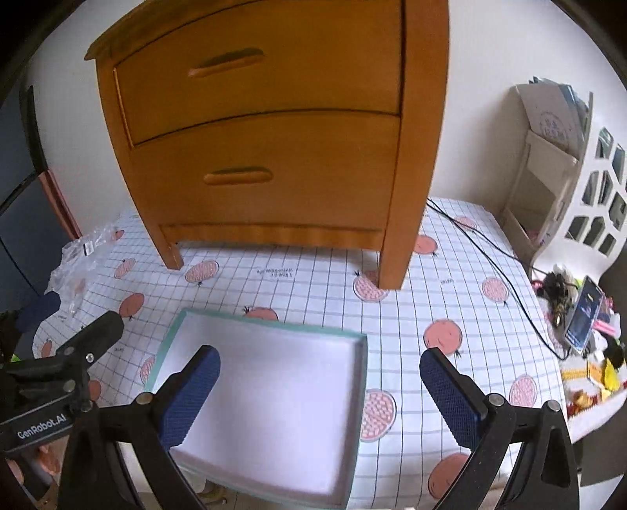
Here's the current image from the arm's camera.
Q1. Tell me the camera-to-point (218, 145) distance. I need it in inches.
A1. 9.9 in

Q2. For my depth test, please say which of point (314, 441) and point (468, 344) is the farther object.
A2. point (468, 344)

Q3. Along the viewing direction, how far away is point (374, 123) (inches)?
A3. 8.5 in

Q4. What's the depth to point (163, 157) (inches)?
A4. 10.5 in

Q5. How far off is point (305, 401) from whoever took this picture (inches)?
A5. 11.1 in

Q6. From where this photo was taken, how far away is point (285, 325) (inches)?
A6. 13.3 in

